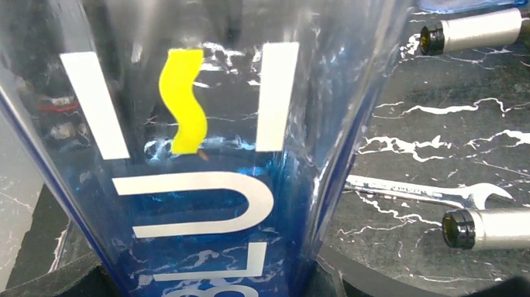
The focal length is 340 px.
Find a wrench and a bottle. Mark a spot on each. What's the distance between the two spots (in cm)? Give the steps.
Wrench: at (464, 197), depth ≈ 28.0 cm
Bottle: at (496, 228), depth ≈ 21.7 cm
Offset across the image ≈ 3.2 cm
Depth offset = 28.0 − 21.7 = 6.3 cm
Distance = √(offset across the image² + depth offset²) = √(3.2² + 6.3²) = 7.1 cm
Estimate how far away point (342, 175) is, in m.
0.067
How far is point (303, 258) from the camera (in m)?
0.088
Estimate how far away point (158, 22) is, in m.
0.046
